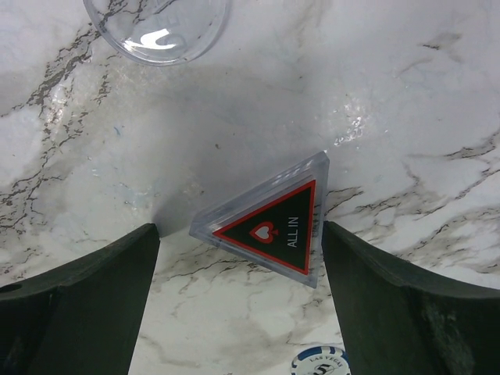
The side offset from the fingertips to the chip near column 322, row 363 works out to 5.2 centimeters to the right.
